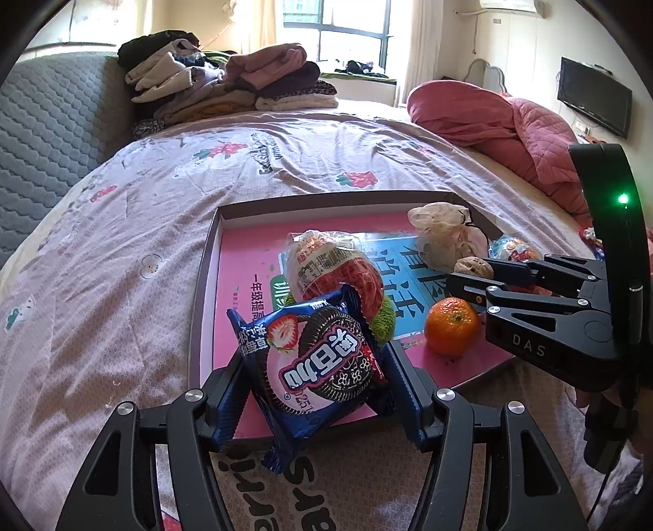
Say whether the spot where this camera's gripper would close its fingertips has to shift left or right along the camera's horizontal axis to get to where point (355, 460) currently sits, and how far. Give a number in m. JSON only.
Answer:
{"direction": "right", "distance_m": 0.018}

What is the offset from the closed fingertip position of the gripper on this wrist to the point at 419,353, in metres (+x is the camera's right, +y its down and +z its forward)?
(0.067, 0.016, 0.029)

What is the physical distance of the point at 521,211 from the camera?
13.65 inches

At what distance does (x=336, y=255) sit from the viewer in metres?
0.141

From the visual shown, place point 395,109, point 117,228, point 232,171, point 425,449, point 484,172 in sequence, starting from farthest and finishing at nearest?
point 395,109 → point 484,172 → point 232,171 → point 117,228 → point 425,449

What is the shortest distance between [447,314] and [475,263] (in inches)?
2.18

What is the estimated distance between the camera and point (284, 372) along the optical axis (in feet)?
0.293

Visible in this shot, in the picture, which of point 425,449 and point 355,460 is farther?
point 355,460

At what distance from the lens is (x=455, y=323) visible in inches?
5.59

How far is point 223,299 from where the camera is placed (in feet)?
0.629

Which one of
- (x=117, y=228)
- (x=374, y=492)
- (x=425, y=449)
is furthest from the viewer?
(x=117, y=228)

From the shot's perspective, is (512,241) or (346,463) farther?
(512,241)

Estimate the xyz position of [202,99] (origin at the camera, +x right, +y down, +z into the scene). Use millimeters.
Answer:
(-543, -817, 825)

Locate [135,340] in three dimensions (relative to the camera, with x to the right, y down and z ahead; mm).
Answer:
(-147, 47, 154)

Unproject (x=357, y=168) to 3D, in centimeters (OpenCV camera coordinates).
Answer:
(6.0, -19.3, 40.1)

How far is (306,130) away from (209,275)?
0.525 m

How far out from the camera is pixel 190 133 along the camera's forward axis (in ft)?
1.849

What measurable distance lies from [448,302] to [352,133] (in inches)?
21.07

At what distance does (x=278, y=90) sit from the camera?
0.854 m

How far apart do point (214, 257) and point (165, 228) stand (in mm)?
99

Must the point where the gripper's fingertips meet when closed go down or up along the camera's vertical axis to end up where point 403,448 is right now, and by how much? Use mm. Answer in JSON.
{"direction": "down", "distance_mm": 62}

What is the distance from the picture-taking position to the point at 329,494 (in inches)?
3.85

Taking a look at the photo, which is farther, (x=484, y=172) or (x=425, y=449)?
(x=484, y=172)

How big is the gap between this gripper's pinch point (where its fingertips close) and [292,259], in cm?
5.4

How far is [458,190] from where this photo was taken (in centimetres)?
37.2

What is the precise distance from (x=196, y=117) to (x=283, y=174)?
905mm

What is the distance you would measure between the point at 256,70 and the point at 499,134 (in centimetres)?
98.6
